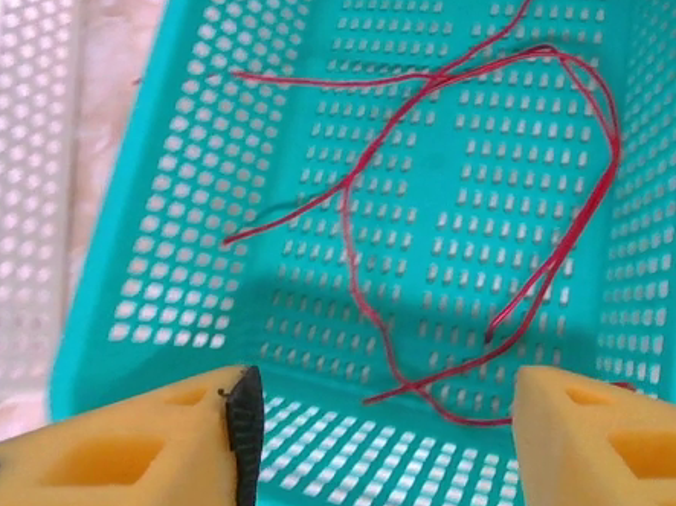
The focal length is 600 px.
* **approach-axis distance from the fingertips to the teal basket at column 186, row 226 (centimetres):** 20.2
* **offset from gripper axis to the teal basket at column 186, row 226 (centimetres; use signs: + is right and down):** -10.3, 9.1
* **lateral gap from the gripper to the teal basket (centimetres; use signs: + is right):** -10.3
